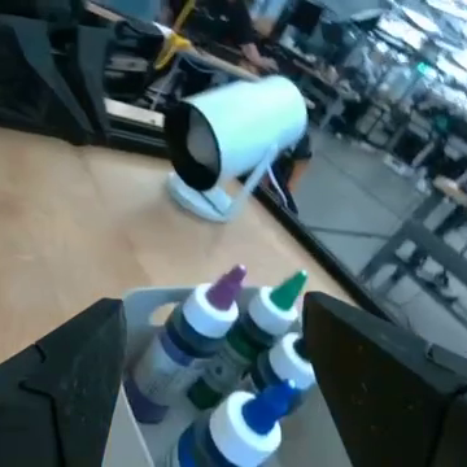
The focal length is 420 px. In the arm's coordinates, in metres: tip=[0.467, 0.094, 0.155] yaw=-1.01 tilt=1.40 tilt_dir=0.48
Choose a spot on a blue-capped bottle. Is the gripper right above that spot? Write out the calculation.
Blue-capped bottle: pixel (232, 439)
Spot straight below the gripper: below the picture
Gap right in the picture ~ 0.045 m
Gap up in the picture ~ 0.019 m
Picture right, in the arm's axes = (cos(yaw), sin(yaw)) = (cos(-1.01), sin(-1.01)) = (0.532, -0.847)
Picture up, in the arm's axes = (-sin(yaw), cos(yaw)) = (0.847, 0.532)
Move = gap right * picture right + gap up * picture up = 0.045 * (0.532, -0.847) + 0.019 * (0.847, 0.532) = (0.040, -0.028) m
Goal = tip + move = (0.467, 0.094) + (0.040, -0.028) = (0.507, 0.066) m
Distance to move = sqrt(0.040**2 + (-0.028)**2) = 0.049 m
Lined up (within 0.02 m)? 0.049 >= 0.02, so no
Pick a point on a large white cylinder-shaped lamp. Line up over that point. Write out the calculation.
Large white cylinder-shaped lamp: pixel (239, 122)
Spot straight below the gripper: below the picture
Gap right in the picture ~ 0.080 m
Gap up in the picture ~ 0.380 m
Picture right, in the arm's axes = (cos(yaw), sin(yaw)) = (cos(-1.01), sin(-1.01)) = (0.532, -0.847)
Picture up, in the arm's axes = (-sin(yaw), cos(yaw)) = (0.847, 0.532)
Move = gap right * picture right + gap up * picture up = 0.080 * (0.532, -0.847) + 0.380 * (0.847, 0.532) = (0.364, 0.134) m
Goal = tip + move = (0.467, 0.094) + (0.364, 0.134) = (0.831, 0.228) m
Distance to move = sqrt(0.364**2 + 0.134**2) = 0.388 m
Already lined up (within 0.02 m)? 0.388 >= 0.02, so no
